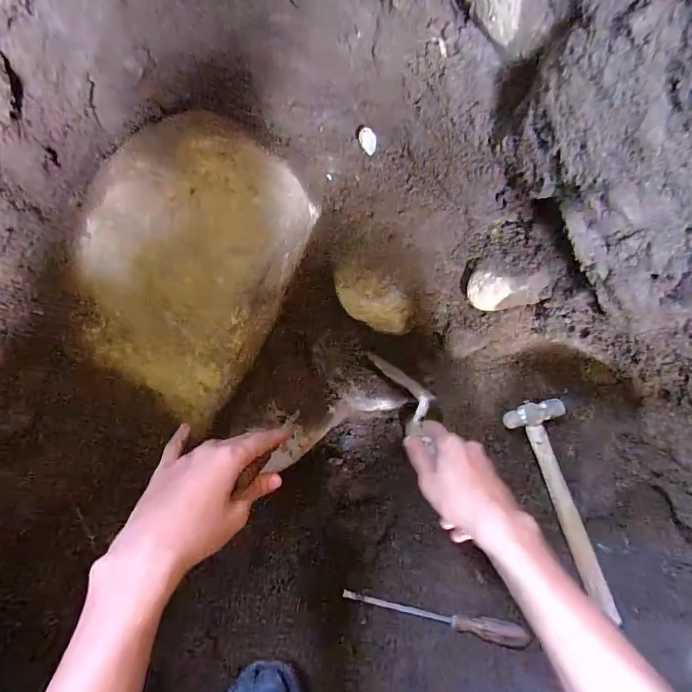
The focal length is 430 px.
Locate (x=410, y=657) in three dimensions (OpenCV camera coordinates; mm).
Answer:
(78, 378, 517)

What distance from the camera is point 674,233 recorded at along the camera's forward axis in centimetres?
33.7

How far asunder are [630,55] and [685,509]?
0.447 meters

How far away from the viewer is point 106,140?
476mm

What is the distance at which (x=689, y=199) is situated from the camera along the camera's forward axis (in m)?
0.322

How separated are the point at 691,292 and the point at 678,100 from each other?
0.140 metres

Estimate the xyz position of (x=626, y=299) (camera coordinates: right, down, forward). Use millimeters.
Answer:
(250, -42, 378)

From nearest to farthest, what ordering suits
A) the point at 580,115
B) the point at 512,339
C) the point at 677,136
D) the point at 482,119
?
the point at 677,136
the point at 580,115
the point at 482,119
the point at 512,339

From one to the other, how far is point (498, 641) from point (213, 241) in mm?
553

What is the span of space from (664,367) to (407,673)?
45.6cm

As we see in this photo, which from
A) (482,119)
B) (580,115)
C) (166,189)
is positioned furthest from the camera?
(482,119)

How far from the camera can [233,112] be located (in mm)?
503

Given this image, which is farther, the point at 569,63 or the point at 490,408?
the point at 490,408

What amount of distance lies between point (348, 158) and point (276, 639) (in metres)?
0.601

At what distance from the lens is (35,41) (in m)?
0.386

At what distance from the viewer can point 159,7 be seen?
41.1 cm

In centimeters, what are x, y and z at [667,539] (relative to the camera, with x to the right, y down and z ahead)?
(35.9, 21.6, 47.4)

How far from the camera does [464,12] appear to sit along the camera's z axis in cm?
40.9

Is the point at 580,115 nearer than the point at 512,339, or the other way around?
the point at 580,115

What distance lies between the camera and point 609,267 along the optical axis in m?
0.375

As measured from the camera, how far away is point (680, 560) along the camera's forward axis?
467 mm

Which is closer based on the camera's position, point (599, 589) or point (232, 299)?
point (232, 299)

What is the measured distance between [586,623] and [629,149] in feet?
1.143
